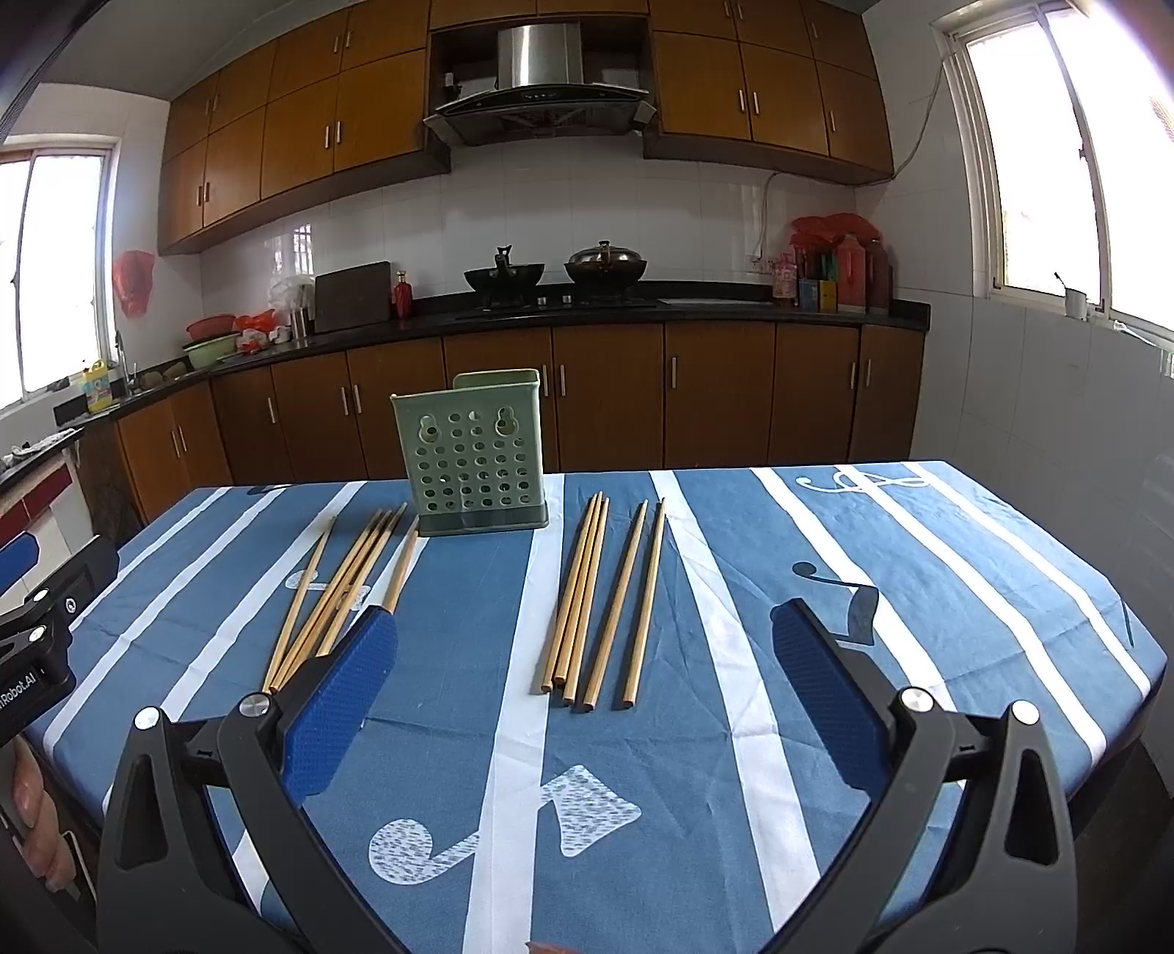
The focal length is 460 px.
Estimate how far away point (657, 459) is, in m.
1.642
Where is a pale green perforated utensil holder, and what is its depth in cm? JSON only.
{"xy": [470, 442], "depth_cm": 39.2}
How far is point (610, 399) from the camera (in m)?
1.547
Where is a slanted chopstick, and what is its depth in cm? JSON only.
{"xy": [658, 531], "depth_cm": 41.5}
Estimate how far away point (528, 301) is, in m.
1.639
